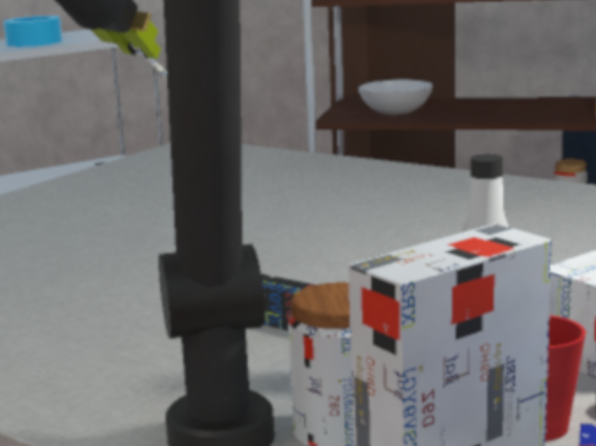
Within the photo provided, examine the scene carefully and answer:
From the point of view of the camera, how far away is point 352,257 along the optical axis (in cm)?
150.5

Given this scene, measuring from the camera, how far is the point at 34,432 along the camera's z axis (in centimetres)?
103.9

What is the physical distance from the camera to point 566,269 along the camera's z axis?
3.714 feet

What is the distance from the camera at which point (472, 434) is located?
875mm

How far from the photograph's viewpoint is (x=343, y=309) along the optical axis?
946 millimetres

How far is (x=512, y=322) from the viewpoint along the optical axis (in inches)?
34.40

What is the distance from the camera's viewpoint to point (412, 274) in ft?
2.669

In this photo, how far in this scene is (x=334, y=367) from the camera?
948 millimetres

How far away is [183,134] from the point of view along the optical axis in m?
0.856
